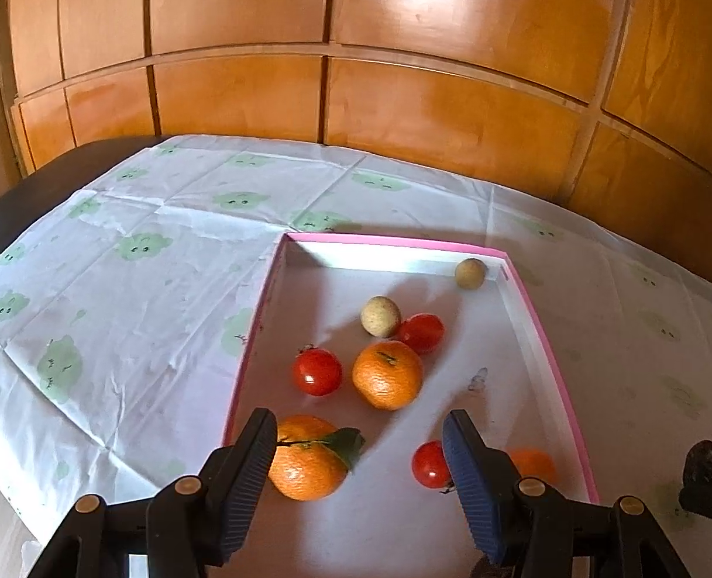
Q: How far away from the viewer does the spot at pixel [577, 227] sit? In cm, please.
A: roughly 41.4 centimeters
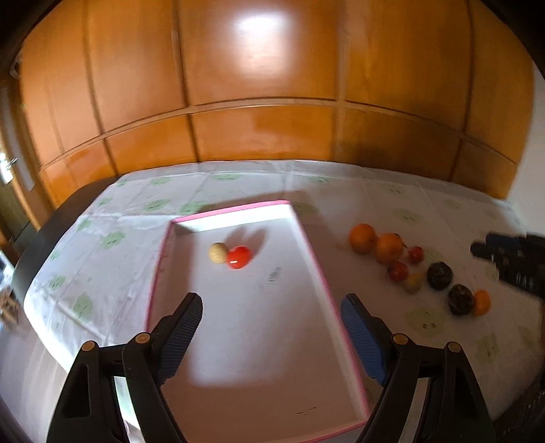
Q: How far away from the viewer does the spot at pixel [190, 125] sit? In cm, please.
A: roughly 47.8 centimeters
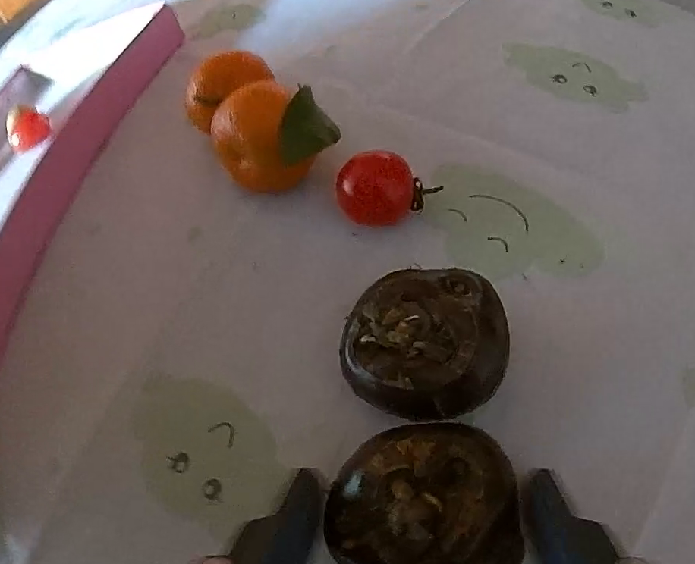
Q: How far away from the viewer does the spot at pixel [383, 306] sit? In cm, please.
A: roughly 12.0 centimeters
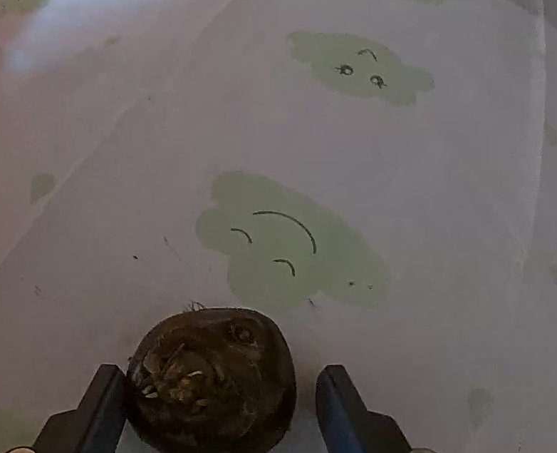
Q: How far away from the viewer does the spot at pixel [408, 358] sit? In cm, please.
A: roughly 12.9 centimeters
